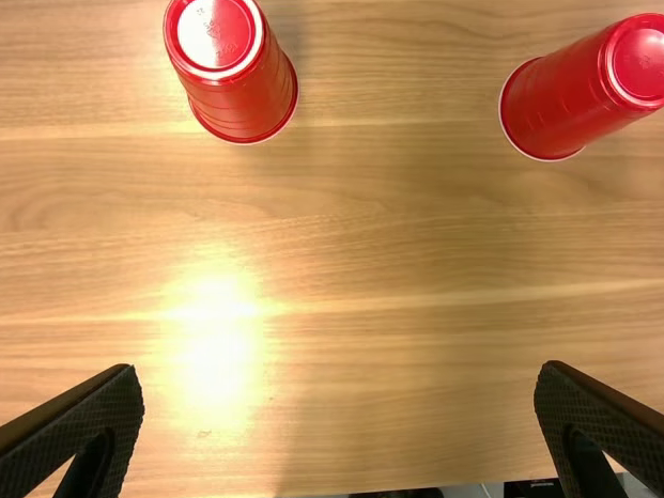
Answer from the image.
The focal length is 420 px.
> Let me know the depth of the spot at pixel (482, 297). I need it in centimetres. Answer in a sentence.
Measured from the camera, the spot at pixel (482, 297) is 38.9 centimetres away.
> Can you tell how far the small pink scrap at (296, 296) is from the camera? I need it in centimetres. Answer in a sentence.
I don't see the small pink scrap anywhere in the frame.
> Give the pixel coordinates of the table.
(417, 346)
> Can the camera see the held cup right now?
No
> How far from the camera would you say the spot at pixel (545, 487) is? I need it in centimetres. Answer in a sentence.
From the viewpoint of this photo, the spot at pixel (545, 487) is 43.0 centimetres away.
